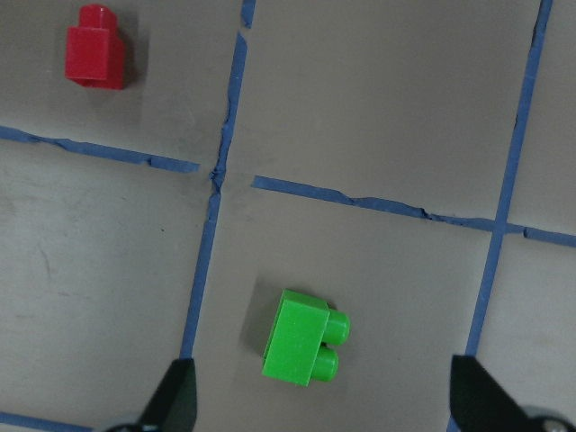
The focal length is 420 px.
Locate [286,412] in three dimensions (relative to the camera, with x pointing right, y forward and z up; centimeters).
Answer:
(-0.3, 36.3, -17.0)

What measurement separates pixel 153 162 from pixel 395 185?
0.200 meters

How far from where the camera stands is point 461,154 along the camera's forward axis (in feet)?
1.137

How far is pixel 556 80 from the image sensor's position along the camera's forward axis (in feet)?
1.125

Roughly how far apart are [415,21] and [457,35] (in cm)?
3.6

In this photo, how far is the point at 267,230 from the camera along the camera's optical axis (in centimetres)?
34.9

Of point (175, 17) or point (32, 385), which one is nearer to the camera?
point (175, 17)

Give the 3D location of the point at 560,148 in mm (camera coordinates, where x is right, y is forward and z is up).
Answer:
(225, 348, 57)

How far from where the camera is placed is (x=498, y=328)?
1.181 ft

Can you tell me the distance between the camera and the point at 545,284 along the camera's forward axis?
0.358 metres

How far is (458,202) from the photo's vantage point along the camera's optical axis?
1.147ft

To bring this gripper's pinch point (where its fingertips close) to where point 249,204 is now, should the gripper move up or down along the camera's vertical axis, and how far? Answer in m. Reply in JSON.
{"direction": "up", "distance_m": 0.067}

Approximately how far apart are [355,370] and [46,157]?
0.313 meters

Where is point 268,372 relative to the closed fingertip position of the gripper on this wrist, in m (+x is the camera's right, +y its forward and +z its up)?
(-0.028, 0.161, -0.062)

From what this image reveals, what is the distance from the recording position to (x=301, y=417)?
0.363m

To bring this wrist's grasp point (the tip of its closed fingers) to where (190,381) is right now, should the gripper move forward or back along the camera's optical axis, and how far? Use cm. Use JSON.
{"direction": "back", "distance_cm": 2.1}

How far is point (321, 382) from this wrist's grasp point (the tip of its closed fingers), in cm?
21.9

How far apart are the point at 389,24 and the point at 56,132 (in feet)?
0.930

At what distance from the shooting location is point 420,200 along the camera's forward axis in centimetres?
34.9

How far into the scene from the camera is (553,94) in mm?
344

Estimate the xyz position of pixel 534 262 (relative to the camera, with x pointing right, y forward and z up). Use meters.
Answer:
(0.208, 0.356, -0.039)

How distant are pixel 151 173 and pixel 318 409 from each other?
9.67 inches

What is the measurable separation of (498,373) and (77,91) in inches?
16.78
